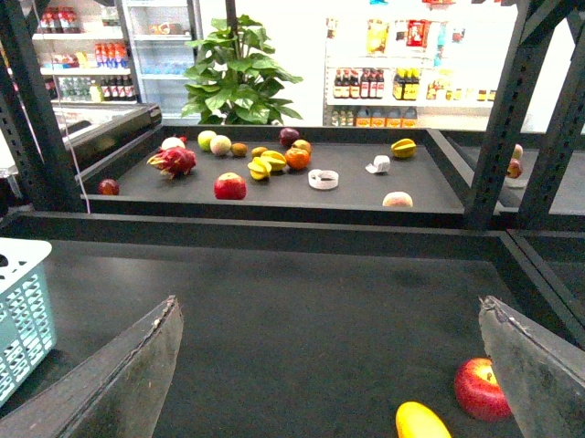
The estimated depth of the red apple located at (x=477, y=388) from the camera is 495 millimeters.
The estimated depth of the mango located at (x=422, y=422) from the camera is 465 millimeters.
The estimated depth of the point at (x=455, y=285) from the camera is 755 millimeters.
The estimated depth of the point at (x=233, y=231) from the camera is 859 millimeters.
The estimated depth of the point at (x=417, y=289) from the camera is 747 millimeters.
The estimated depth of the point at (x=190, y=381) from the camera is 568 millimeters.
